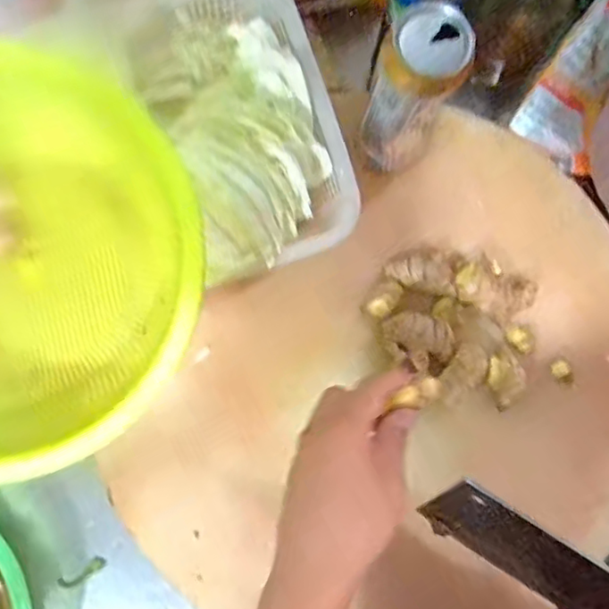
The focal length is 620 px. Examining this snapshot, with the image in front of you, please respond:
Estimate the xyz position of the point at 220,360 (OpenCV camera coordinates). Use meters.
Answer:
(-0.070, 0.046, 0.512)

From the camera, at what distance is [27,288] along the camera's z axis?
1.414 feet

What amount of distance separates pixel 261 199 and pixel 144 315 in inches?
4.58

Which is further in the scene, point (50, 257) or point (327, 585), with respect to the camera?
point (50, 257)

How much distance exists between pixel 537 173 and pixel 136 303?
364mm

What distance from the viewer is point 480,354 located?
0.506 meters

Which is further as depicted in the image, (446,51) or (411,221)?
(411,221)

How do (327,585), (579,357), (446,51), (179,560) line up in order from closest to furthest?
(327,585) → (446,51) → (179,560) → (579,357)

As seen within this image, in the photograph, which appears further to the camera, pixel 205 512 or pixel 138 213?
pixel 205 512

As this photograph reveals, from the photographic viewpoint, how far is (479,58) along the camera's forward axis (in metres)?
0.605

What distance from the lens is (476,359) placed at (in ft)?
1.655

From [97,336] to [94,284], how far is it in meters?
0.037

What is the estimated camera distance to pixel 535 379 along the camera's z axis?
507 mm

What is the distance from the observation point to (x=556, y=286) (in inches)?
20.72

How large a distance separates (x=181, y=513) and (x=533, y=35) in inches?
19.90

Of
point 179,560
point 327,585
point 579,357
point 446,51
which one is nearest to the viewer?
point 327,585

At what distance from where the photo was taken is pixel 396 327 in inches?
19.76

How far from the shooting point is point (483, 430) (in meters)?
0.495

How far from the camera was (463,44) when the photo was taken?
1.322 ft

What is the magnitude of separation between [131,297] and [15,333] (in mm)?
85

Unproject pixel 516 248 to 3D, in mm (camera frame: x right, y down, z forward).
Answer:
(185, -49, 539)

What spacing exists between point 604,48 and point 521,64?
0.235 feet

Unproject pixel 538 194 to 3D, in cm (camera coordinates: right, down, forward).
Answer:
(20.6, -9.7, 54.6)
